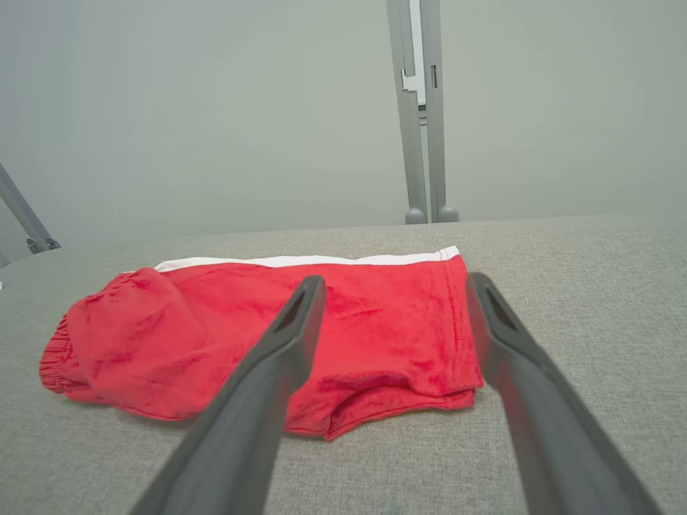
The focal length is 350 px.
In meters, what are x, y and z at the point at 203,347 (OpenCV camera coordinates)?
(-0.094, 0.062, 0.250)

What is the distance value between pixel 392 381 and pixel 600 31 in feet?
2.051

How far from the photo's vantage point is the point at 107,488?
8.36 inches

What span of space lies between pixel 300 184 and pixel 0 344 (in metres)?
0.526

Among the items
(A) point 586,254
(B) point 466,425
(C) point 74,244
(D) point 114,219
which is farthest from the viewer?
(C) point 74,244

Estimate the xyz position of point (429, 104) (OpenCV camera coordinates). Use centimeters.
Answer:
(15.6, -27.6, 62.0)

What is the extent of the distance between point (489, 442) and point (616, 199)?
2.125 feet

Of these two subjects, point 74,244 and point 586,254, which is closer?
point 586,254

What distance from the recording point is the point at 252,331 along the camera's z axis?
10.85 inches

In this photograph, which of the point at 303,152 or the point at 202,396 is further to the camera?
the point at 303,152

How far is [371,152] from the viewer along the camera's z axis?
0.690m

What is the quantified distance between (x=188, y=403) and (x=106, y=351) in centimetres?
7.2

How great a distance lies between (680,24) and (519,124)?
0.260m

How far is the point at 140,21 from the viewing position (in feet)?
2.173

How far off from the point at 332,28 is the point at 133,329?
1.847 ft

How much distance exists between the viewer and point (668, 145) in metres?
0.538

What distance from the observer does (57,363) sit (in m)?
0.262

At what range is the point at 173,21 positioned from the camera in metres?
0.650

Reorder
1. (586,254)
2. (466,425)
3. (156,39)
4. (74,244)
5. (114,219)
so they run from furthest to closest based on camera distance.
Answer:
1. (74,244)
2. (114,219)
3. (156,39)
4. (586,254)
5. (466,425)

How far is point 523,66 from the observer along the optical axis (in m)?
0.546

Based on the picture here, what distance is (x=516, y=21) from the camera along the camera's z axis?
0.517 m

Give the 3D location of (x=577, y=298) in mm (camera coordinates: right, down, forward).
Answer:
(182, 32, 255)

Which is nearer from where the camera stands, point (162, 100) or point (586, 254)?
point (586, 254)
